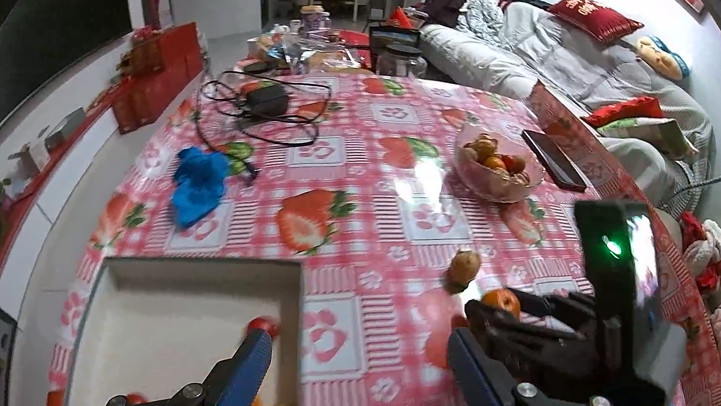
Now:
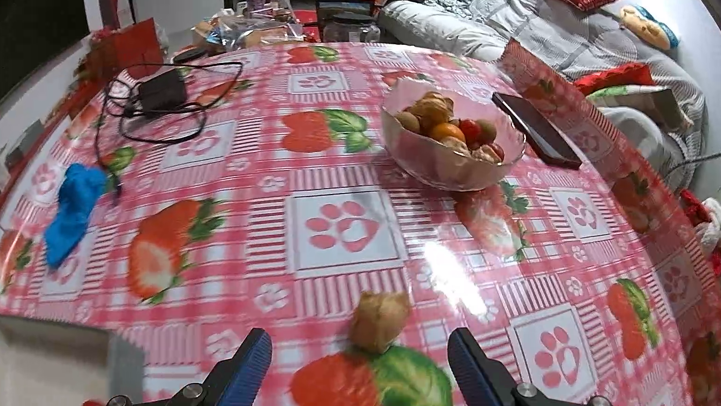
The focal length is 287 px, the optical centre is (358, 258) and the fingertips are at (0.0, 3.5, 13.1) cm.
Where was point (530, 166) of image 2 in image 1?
[547, 189]
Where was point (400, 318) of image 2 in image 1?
[477, 267]
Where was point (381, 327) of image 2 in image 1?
[469, 269]
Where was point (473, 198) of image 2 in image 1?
[509, 207]
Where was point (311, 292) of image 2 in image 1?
[421, 252]
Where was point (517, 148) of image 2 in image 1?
[539, 176]
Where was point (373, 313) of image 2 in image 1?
[464, 260]
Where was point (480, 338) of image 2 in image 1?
[516, 287]
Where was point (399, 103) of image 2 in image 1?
[463, 140]
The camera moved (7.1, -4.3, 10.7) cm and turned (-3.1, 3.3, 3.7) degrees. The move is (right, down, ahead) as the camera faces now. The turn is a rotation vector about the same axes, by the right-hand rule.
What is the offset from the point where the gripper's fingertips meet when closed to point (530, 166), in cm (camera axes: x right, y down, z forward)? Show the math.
Same point in image 1: (547, 189)
Lens distortion: too large to triangulate
Depth by eye ≈ 25.9 cm
Right of the camera ≈ 18.6 cm
Down from the camera ≈ -9.9 cm
From the fingertips = (right, down, depth) − fingertips = (18.6, -9.9, 25.9) − (0.0, 3.5, 13.1) = (18.6, -13.4, 12.8) cm
Is that point where the fingertips would close? no
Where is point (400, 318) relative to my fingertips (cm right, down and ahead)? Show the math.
Same point in image 1: (477, 267)
Lens distortion: small
Without the rotation = (477, 267) rotated by (3.1, -3.3, -3.7) degrees = (458, 244)
Parallax in y = 244 − 318 = -74 px
Pixels from centre = 244 − 258 = -14 px
Depth = (focal length × move down − pixels from centre × move ahead) ÷ parallax = (287 × (-4.3) − (-14) × 10.7) ÷ (-74) = (-1234.1 − (-149.8)) ÷ (-74) = -1084.3 ÷ (-74) = 14.7 cm
Right of the camera = (x − centre x) × depth ÷ focal length = (400 − 358) × 14.7 ÷ 287 = 2.2 cm
Down from the camera = (y − centre y) × depth ÷ focal length = (318 − 258) × 14.7 ÷ 287 = 3.1 cm
From the fingertips = (right, down, depth) − fingertips = (2.2, 3.1, 14.7) − (0.0, 3.5, 13.1) = (2.2, -0.4, 1.6) cm
Is that point where the fingertips would close? no
